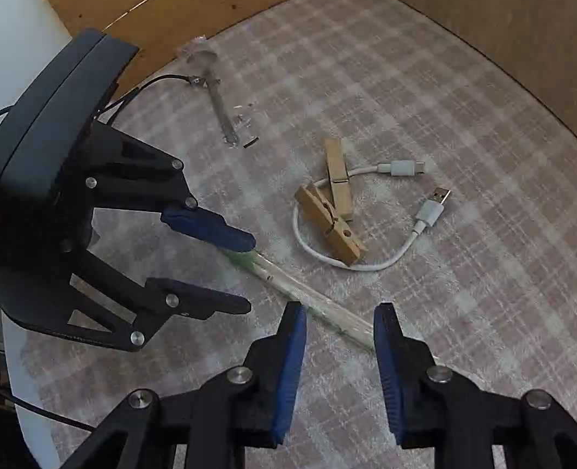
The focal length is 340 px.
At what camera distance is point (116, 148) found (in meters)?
0.17

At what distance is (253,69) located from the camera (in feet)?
1.01

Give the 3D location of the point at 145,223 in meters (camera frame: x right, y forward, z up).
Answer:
(-0.124, 0.271, 0.008)

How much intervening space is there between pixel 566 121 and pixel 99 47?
30.8 cm

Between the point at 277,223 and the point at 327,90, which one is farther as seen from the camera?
the point at 327,90

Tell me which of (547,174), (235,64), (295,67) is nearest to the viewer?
(547,174)

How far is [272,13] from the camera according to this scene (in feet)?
1.14

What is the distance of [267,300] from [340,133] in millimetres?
135

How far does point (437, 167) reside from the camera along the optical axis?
0.21 m

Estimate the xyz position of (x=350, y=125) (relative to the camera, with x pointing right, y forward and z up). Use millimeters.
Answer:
(47, 248, 85)

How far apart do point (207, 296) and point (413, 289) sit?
0.393ft

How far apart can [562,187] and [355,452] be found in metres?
0.23

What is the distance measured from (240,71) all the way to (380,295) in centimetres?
25.8

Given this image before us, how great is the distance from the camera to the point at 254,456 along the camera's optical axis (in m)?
0.18

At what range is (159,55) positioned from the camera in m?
0.35

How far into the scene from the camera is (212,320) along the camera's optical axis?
22.1 centimetres

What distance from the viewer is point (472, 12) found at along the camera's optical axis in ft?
0.72

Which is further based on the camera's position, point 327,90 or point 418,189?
point 327,90

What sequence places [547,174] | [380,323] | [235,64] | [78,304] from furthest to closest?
[235,64], [547,174], [78,304], [380,323]

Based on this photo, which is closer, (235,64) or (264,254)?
(264,254)

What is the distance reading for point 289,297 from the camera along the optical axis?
211 mm

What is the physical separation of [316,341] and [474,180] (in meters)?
0.15

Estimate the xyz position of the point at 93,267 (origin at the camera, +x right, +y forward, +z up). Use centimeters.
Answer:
(-9.5, 14.2, -1.6)
